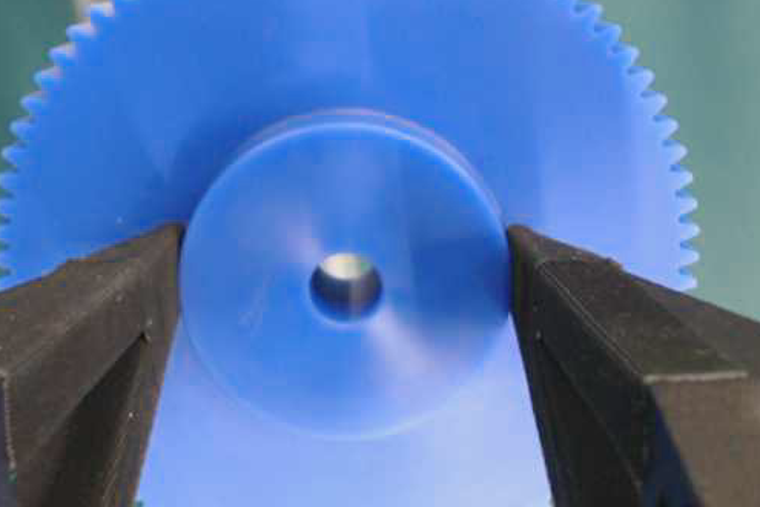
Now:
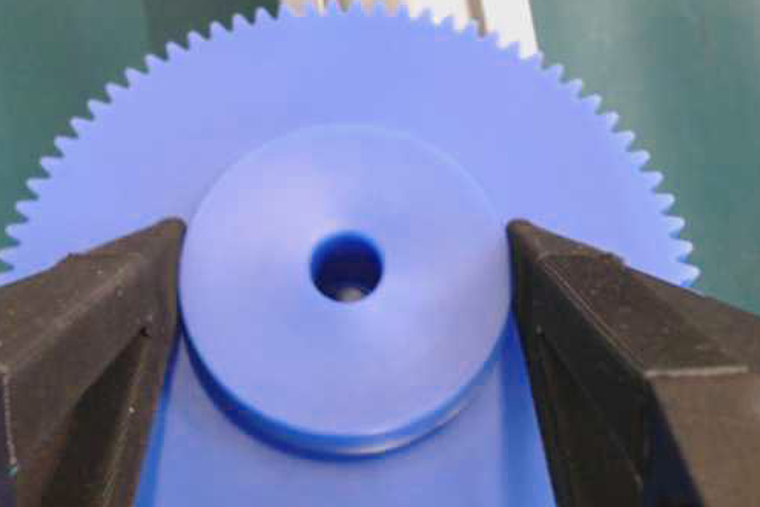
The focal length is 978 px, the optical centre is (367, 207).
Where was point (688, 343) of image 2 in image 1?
on the gripper
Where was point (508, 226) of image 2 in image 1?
moved
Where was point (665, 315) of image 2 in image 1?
on the gripper
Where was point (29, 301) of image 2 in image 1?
on the gripper
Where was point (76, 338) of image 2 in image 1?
on the gripper
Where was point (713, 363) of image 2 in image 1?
on the gripper
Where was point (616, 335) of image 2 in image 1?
on the gripper
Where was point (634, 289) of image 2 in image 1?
on the gripper
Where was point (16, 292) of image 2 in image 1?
on the gripper
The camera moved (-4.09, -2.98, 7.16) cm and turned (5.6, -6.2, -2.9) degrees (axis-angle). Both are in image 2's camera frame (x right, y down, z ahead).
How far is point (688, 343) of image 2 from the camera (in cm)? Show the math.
Match in image 1: it moves with the camera, so can't triangulate
Depth by eye ~ 10.2 cm
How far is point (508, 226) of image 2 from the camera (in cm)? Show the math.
Match in image 1: it moved, so can't triangulate
Depth by eye ~ 16.0 cm
